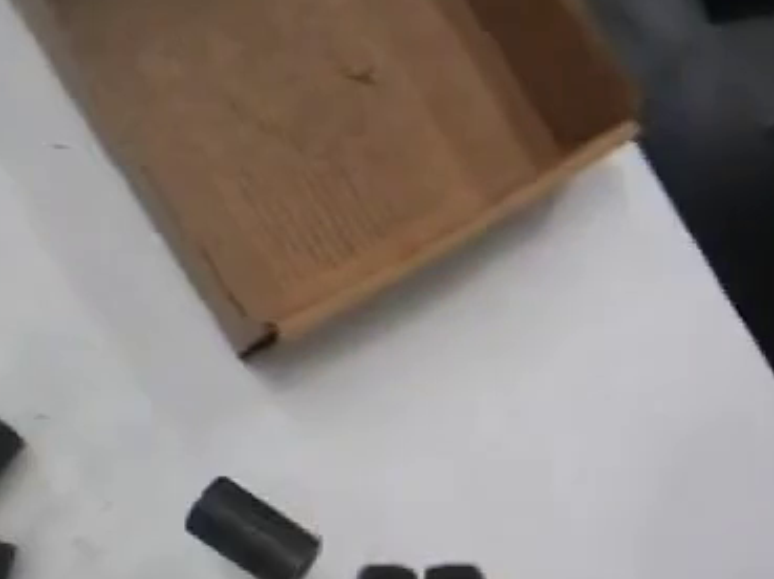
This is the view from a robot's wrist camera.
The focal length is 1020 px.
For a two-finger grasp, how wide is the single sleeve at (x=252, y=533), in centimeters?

1.9 cm

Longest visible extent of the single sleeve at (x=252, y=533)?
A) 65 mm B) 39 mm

B

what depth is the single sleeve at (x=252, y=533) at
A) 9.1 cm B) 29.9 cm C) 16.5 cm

B

